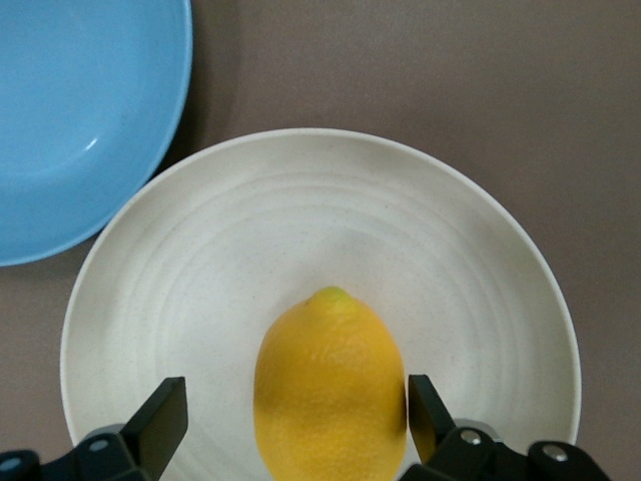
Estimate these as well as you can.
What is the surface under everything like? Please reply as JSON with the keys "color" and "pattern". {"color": "brownish-grey", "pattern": "plain"}
Estimate depth: the cream plate near (x=481, y=261). 166 mm or so.
Find the depth of the point at (x=113, y=405). Maybe 182 mm.
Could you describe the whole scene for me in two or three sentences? A yellow lemon rests on a round, off-white plate with faint circular ridges, and the two dark fingers of a gripper reach in from the bottom on either side of it. Part of a blue dish shows in the upper left corner. Everything sits on a plain brownish-grey surface.
How far from the camera would you say the lemon near (x=331, y=386) is? Roughly 134 mm.
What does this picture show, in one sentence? It shows a robot gripper's black fingers around a lemon on an off-white plate, with part of a blue dish nearby.
Need depth of the point at (x=69, y=98) from the camera. Looks like 177 mm.
